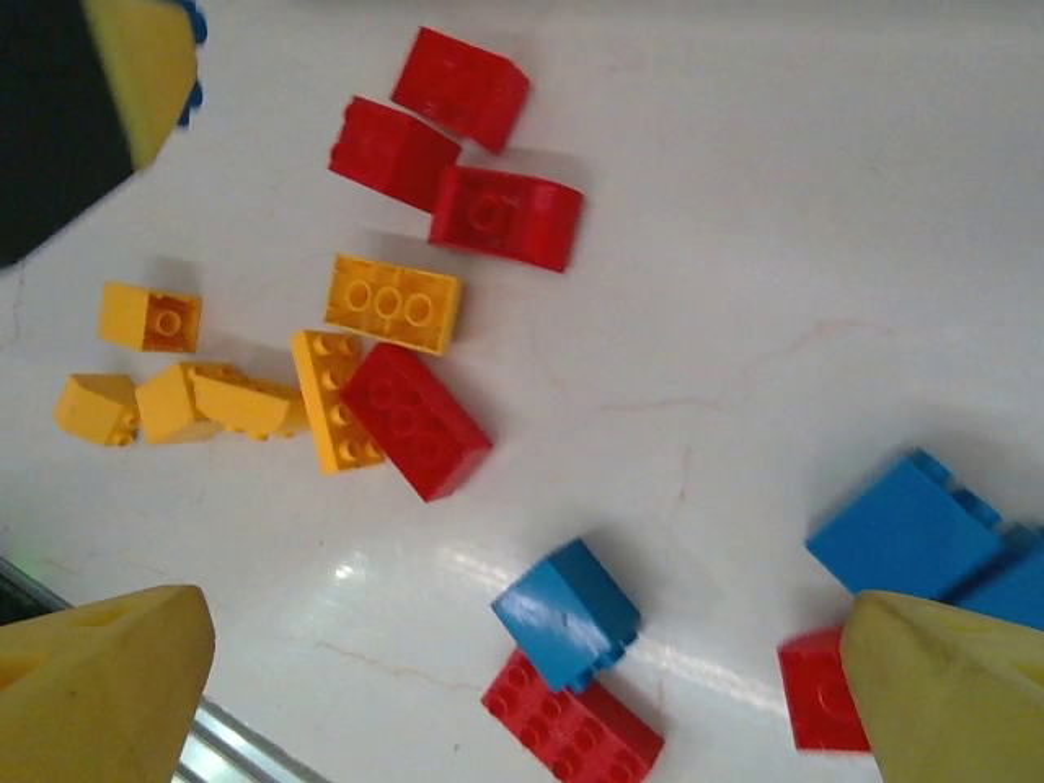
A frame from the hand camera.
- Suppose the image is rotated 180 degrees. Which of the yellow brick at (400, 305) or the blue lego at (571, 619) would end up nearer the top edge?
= the blue lego
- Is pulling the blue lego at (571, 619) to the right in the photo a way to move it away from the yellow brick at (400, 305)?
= yes
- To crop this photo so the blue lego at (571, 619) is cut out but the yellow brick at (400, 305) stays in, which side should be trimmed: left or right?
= right
